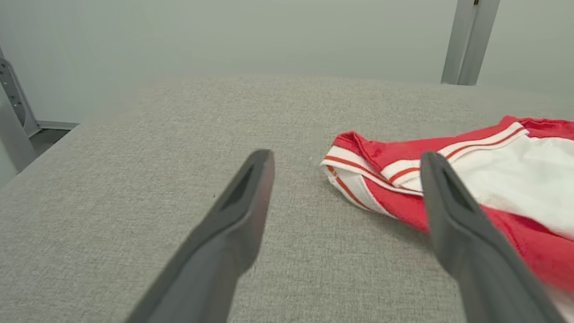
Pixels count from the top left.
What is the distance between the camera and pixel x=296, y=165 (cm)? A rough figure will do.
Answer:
30cm
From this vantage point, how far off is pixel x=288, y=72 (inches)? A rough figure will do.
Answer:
30in
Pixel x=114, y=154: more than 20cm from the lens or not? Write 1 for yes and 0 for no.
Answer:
1
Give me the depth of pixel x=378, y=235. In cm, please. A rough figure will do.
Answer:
24cm
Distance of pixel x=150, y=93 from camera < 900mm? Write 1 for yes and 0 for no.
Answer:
1
